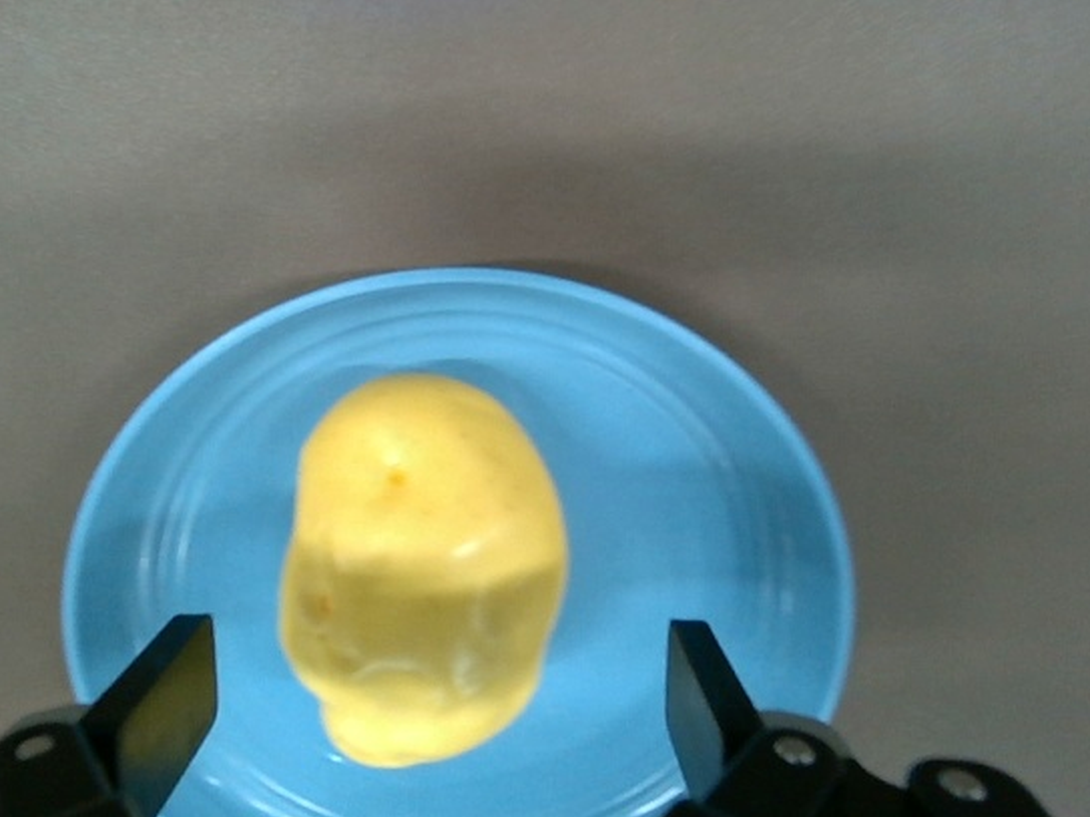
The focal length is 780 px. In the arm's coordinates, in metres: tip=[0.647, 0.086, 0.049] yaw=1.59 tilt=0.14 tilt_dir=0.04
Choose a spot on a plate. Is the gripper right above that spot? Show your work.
Plate: pixel (697, 496)
Where the gripper would land: (448, 633)
Gap right in the image ≈ 0.064 m
Gap up in the image ≈ 0.010 m
Image right, in the arm's axes = (cos(yaw), sin(yaw)) = (cos(1.59), sin(1.59)) = (-0.019, 1.000)
Image up, in the arm's axes = (-sin(yaw), cos(yaw)) = (-1.000, -0.019)
Move = gap right · image right + gap up · image up = 0.064 · (-0.019, 1.000) + 0.010 · (-1.000, -0.019) = (-0.011, 0.064) m
New position = tip + move = (0.647, 0.086) + (-0.011, 0.064) = (0.636, 0.150) m
Length of the move = √((-0.011)² + 0.064²) = 0.065 m
Lined up (within 0.02 m)? 0.065 ≥ 0.02, so no
